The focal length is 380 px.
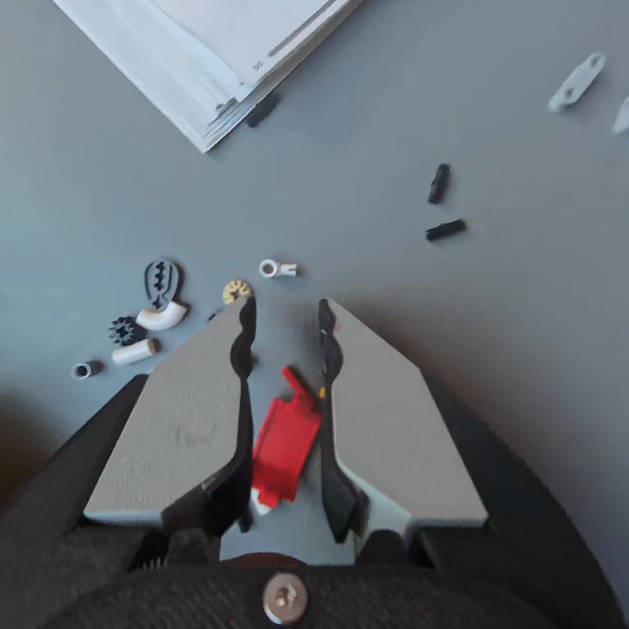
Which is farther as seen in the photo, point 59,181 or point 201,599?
point 59,181

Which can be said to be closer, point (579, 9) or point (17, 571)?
point (17, 571)

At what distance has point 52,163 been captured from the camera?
0.529ft

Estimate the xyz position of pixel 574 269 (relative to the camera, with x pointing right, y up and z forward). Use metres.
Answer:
(0.119, 0.020, 0.182)

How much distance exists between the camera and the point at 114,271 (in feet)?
0.538

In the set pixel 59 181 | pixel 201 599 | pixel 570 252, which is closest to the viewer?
pixel 201 599

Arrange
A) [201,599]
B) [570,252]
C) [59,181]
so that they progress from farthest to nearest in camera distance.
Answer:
[570,252] > [59,181] > [201,599]

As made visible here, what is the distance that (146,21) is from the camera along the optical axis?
16.1cm

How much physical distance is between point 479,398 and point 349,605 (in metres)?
0.150

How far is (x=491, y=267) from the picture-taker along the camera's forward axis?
17.9 cm

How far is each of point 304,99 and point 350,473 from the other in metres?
0.161

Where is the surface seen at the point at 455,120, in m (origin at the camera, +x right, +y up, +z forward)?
(0.062, 0.085, 0.177)

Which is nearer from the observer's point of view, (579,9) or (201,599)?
(201,599)

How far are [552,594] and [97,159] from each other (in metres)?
0.201

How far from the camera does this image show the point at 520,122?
17.9 cm

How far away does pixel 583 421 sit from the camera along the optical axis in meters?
0.184

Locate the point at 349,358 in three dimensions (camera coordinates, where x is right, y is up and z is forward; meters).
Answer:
(0.009, -0.012, 0.100)

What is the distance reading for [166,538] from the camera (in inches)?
2.35

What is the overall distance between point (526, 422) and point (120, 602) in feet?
0.606

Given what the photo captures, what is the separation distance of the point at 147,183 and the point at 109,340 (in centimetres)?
7.2

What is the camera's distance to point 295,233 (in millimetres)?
171

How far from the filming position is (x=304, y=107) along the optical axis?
6.74 inches

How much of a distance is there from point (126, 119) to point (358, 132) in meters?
0.102
